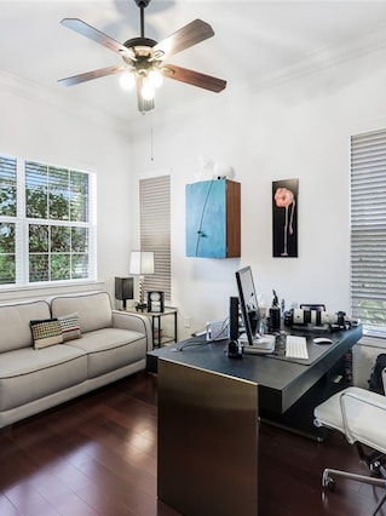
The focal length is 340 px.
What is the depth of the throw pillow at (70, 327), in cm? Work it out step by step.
Edge pixels: (67, 314), (73, 339)
True size ≈ 26.3 cm
Size in pixels = √((73 - 67)² + (339 - 314)²) = 26 px
Depth = focal length × true size / size in pixels = 340 × 26.3 / 26 = 343.9 cm
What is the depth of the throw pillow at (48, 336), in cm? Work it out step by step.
Edge pixels: (31, 336), (62, 331)
True size ≈ 29.7 cm
Size in pixels = √((62 - 31)² + (336 - 331)²) = 31 px
Depth = focal length × true size / size in pixels = 340 × 29.7 / 31 = 325.7 cm
